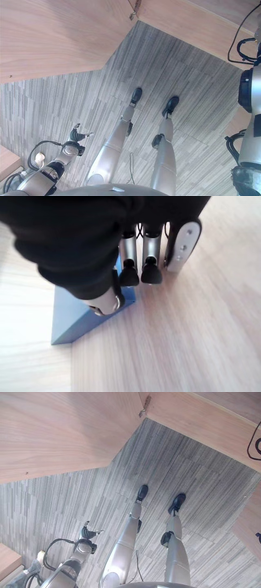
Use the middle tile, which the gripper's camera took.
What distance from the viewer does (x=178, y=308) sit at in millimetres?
144

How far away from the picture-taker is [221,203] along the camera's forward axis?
5.39 inches

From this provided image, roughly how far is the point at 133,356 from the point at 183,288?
4.17 inches

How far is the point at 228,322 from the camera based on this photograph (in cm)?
10.8

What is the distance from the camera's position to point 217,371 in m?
0.105

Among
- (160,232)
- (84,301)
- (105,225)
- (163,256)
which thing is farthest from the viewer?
(163,256)

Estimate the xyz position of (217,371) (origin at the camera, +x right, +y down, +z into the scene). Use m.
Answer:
(0.076, 0.057, 0.105)

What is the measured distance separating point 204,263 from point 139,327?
0.344ft

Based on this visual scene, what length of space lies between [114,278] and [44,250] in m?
0.062

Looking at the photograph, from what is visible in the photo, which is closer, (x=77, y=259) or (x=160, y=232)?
(x=77, y=259)

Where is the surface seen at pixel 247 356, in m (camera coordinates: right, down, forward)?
(0.091, 0.042, 0.093)

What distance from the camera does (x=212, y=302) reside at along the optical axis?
0.120 metres

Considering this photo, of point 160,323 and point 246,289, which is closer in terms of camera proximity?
point 246,289

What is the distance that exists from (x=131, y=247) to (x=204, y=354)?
121mm

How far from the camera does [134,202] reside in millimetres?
65

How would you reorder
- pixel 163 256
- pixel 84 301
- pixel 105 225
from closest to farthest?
pixel 105 225
pixel 84 301
pixel 163 256

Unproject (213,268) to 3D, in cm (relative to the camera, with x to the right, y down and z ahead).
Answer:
(8.7, -3.2, 12.7)

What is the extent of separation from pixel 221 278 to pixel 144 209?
96 millimetres

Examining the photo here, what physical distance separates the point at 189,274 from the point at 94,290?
0.112 metres

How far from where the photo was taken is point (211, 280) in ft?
0.411

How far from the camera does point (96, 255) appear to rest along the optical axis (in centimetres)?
6.1

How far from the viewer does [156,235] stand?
0.404ft
